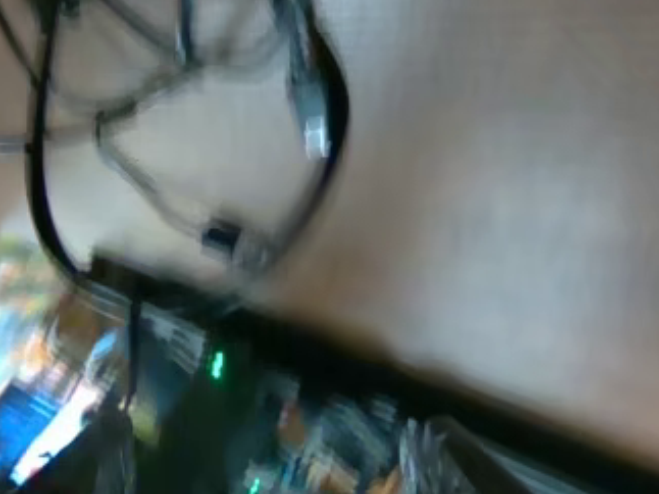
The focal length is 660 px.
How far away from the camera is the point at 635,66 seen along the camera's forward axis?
118 mm

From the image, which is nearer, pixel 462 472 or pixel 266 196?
pixel 462 472

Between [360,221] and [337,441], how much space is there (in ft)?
0.64

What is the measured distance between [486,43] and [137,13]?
0.11 m

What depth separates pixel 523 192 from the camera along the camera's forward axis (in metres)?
0.17

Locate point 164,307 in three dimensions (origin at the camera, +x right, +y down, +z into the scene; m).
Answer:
(-0.116, 0.042, 0.459)

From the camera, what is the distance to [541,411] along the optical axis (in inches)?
11.21

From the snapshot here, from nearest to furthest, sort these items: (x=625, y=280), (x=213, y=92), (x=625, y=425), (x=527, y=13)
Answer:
(x=527, y=13), (x=625, y=280), (x=213, y=92), (x=625, y=425)

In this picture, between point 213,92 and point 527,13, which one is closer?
point 527,13

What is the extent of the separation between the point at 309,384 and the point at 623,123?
279mm

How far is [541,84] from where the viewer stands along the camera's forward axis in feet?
0.44

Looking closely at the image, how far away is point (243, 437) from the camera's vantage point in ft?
1.27

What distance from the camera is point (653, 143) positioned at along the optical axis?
5.14 inches

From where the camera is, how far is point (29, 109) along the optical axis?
1.060ft

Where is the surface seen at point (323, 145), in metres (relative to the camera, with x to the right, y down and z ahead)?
(-0.002, -0.031, 0.199)

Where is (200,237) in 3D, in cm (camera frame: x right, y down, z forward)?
(-6.9, -0.5, 34.8)

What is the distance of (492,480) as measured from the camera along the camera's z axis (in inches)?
2.96

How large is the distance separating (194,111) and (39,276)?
2.52m

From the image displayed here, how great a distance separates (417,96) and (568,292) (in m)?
0.08

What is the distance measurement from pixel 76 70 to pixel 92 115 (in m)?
0.03

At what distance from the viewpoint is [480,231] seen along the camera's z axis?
192 millimetres

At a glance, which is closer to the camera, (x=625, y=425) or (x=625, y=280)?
(x=625, y=280)

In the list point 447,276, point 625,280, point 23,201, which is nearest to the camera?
point 625,280
